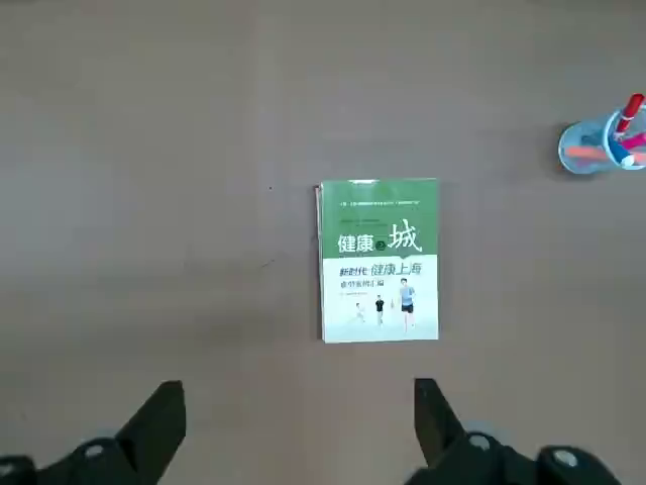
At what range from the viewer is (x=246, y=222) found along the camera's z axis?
1.980 feet

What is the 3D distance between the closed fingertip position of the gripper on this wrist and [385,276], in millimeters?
433

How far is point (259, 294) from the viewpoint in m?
0.612

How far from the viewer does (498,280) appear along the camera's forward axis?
2.089 feet

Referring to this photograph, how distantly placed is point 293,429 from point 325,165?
42.6cm

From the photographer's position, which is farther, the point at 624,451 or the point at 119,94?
the point at 624,451

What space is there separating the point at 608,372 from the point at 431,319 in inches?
13.74

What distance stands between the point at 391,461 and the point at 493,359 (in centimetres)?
23.9

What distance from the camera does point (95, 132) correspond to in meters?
0.580

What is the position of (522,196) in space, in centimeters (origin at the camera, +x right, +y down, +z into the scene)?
(32.2, -7.8, 63.2)

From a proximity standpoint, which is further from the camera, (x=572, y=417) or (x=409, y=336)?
(x=572, y=417)

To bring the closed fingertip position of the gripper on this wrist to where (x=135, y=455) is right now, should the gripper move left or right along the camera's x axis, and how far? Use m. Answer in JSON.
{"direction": "left", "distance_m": 0.043}

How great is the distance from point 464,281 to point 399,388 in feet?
0.671

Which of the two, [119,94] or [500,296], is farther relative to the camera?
[500,296]

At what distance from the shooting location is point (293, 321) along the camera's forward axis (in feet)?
2.025

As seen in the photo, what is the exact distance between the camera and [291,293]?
61.4 centimetres

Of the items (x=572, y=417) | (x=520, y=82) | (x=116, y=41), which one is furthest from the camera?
(x=572, y=417)

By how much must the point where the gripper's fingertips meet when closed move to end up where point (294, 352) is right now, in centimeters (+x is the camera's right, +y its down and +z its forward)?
(-3.9, 11.7, 46.5)

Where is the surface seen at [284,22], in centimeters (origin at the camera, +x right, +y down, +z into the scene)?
(-6.1, -33.6, 58.8)

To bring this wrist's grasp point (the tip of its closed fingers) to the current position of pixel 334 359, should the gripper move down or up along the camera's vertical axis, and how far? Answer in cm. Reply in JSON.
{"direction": "down", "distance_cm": 12.9}

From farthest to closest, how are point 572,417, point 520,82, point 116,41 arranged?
point 572,417 > point 520,82 > point 116,41

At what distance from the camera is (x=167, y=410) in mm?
124

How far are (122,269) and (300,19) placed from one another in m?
0.467

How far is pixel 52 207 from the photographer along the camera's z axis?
58.2 cm

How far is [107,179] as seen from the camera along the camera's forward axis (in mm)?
585

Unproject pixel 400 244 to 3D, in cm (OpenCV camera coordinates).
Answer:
(11.1, 0.0, 57.5)

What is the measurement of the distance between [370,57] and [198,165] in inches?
12.32
